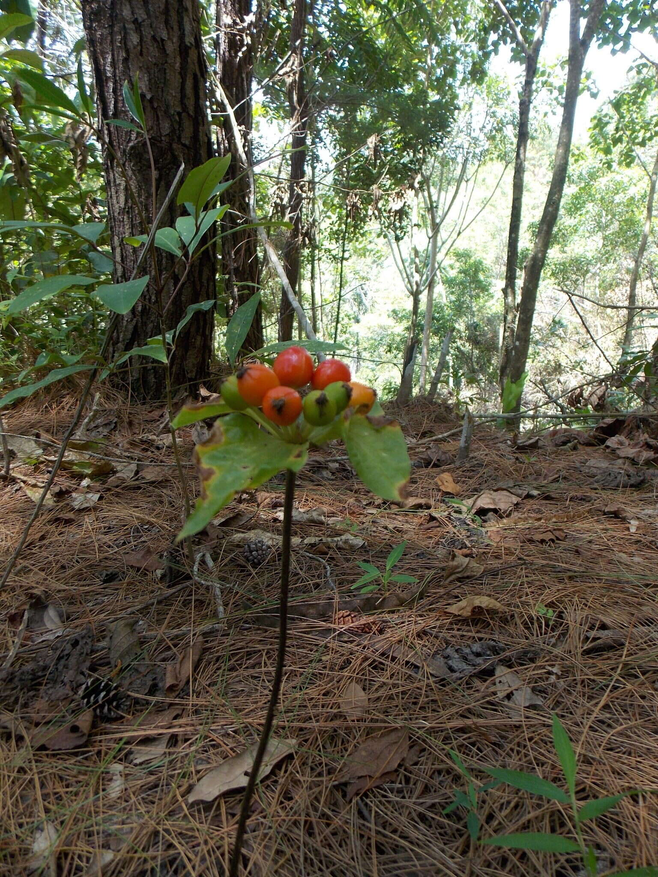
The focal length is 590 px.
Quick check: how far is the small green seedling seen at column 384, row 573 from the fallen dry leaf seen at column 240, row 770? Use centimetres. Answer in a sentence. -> The estimated distance from the fallen dry leaf seen at column 240, row 770 to the small green seedling seen at column 384, row 573 is 17.5 centimetres.
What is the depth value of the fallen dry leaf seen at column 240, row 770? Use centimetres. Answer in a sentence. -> From the viewpoint of this photo, the fallen dry leaf seen at column 240, row 770 is 30.2 centimetres away.
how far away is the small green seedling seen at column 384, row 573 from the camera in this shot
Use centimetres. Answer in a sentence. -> The estimated depth of the small green seedling seen at column 384, row 573 from the camera is 43.7 centimetres.
